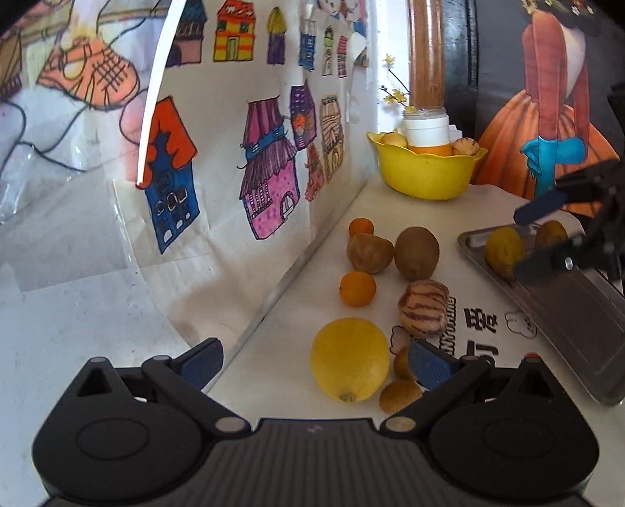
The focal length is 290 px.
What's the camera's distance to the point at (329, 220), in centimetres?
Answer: 37.4
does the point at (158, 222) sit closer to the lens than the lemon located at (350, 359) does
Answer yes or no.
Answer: yes
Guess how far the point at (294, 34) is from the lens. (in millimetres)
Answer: 191
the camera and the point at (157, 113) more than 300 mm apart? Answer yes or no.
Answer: no
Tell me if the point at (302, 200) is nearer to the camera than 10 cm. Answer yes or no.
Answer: no
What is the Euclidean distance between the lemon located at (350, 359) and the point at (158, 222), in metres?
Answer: 0.139
